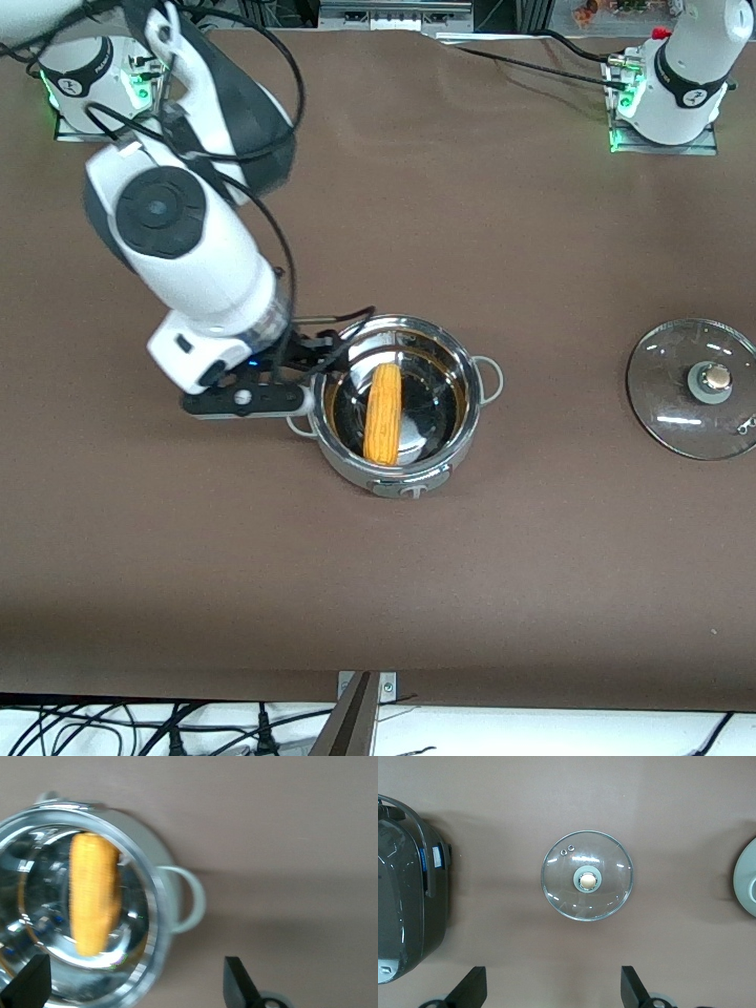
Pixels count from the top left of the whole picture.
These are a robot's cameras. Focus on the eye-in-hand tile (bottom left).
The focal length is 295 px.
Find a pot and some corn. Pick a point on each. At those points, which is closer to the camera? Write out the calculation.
Pot: at (150, 923), depth ≈ 29.5 cm
Corn: at (95, 893), depth ≈ 35.4 cm
Depths: 29.5 < 35.4
Answer: pot
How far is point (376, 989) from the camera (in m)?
0.394
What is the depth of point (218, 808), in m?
0.401
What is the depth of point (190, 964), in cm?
42.8
